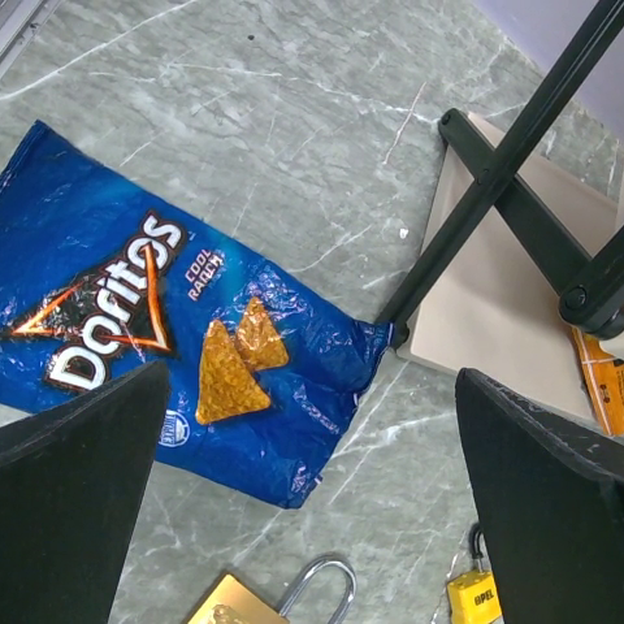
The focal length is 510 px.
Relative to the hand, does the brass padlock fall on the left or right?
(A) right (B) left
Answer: (B)
